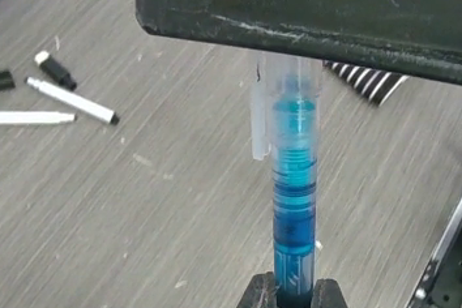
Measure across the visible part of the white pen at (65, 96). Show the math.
Actual size ≈ 8.4 cm
Edge pixels: (26, 78), (117, 121)
Size in pixels = √((117 - 26)² + (121 - 78)²) = 101 px
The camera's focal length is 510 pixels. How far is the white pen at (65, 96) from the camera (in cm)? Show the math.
Depth = focal length · actual size / size in pixels = 510 · 8.4 / 101 = 42.4 cm
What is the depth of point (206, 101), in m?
0.475
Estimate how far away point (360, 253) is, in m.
0.464
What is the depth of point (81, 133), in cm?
43.6
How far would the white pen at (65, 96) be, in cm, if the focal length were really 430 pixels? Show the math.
Depth = focal length · actual size / size in pixels = 430 · 8.4 / 101 = 35.8 cm
